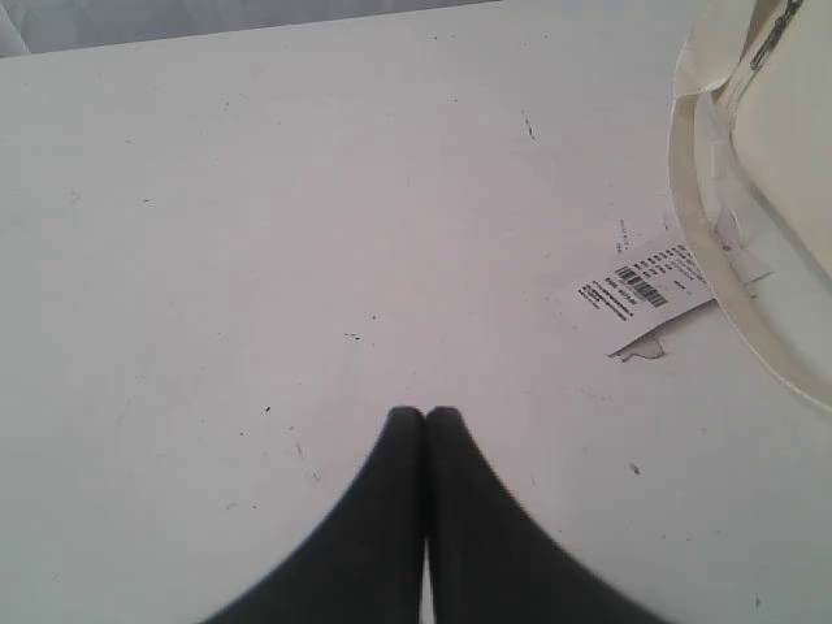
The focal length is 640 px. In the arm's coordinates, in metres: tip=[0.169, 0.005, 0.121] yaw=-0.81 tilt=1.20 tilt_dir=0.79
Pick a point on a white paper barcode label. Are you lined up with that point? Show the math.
White paper barcode label: at (644, 293)
Going straight down, the gripper lands: below the picture
Gap right in the picture ~ 0.108 m
Gap up in the picture ~ 0.175 m
Picture right, in the arm's axes = (cos(yaw), sin(yaw)) = (cos(-0.81), sin(-0.81)) = (0.689, -0.724)
Picture up, in the arm's axes = (-sin(yaw), cos(yaw)) = (0.724, 0.689)
Move = gap right * picture right + gap up * picture up = 0.108 * (0.689, -0.724) + 0.175 * (0.724, 0.689) = (0.201, 0.042) m
New position = tip + move = (0.169, 0.005) + (0.201, 0.042) = (0.370, 0.047) m
Length of the move = sqrt(0.201**2 + 0.042**2) = 0.205 m
Lined up (within 0.02 m)? 0.205 >= 0.02, so no
